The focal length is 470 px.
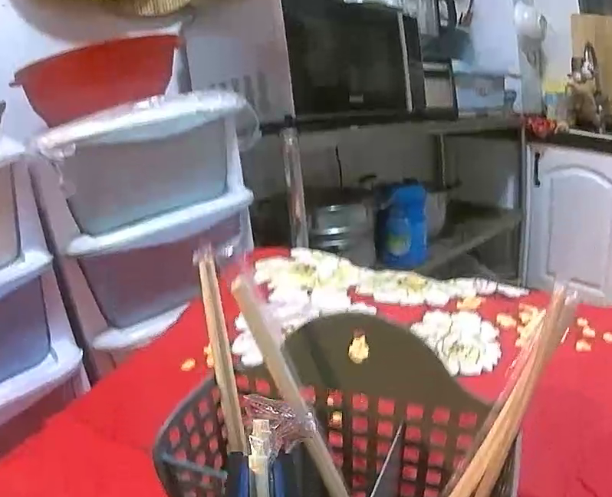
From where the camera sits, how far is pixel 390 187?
112.7 cm

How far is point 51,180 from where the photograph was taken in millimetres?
612

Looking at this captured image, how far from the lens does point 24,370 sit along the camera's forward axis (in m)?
0.603

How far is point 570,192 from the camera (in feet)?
5.011

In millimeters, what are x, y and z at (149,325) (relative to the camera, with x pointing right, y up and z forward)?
(-253, -120, 725)

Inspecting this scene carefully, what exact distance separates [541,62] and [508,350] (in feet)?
6.472

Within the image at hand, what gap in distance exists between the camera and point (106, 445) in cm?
36.9

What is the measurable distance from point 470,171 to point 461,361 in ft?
4.920

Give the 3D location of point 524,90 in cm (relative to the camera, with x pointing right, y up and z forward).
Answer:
(94.1, 72.6, 181.4)

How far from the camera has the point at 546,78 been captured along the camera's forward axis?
1.903 m

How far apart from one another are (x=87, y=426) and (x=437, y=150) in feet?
5.723

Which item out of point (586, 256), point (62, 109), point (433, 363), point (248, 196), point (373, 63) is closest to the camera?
point (433, 363)

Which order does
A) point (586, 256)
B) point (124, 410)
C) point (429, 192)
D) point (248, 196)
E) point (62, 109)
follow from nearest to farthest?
point (124, 410) < point (62, 109) < point (248, 196) < point (429, 192) < point (586, 256)

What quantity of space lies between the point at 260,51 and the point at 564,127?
1.217m

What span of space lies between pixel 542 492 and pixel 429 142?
5.594 feet

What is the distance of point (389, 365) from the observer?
23.0 centimetres

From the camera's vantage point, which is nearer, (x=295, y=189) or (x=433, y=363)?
(x=433, y=363)

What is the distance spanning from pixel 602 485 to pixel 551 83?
2.101 metres

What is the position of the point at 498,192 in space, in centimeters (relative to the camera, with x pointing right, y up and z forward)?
(74.2, 24.6, 172.5)

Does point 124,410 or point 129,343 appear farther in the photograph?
point 129,343

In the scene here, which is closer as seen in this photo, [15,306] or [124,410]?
[124,410]

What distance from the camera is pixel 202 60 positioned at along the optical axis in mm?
983

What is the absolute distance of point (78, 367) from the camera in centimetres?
65.3
